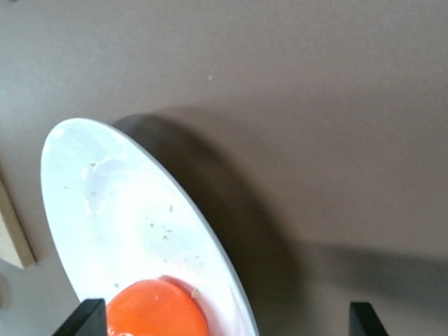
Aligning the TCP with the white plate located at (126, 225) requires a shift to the left.
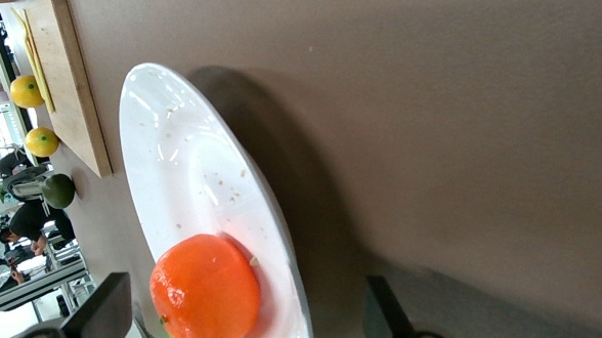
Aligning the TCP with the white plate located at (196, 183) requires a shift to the left.
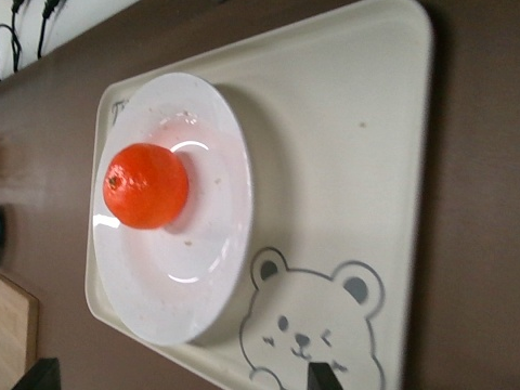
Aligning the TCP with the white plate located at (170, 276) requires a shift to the left.
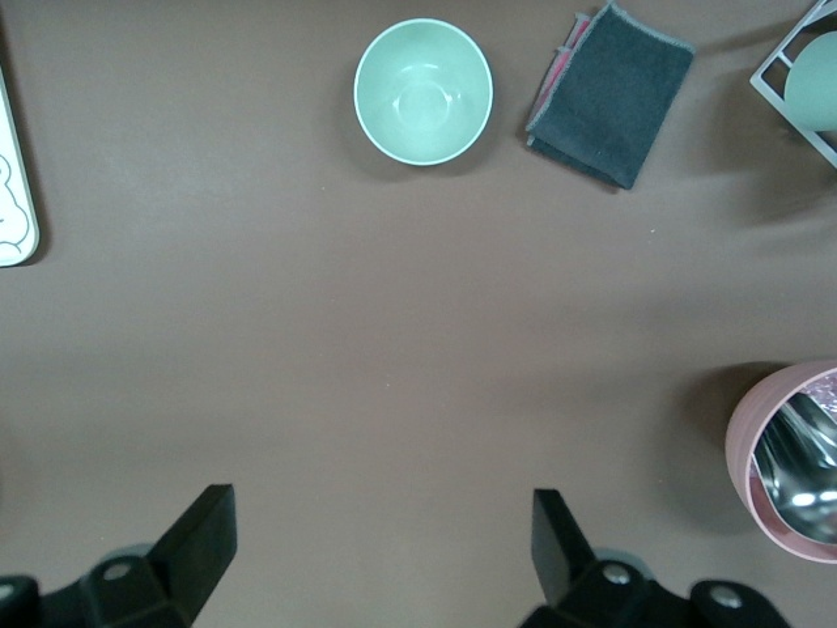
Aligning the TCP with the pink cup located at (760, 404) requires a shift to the right.
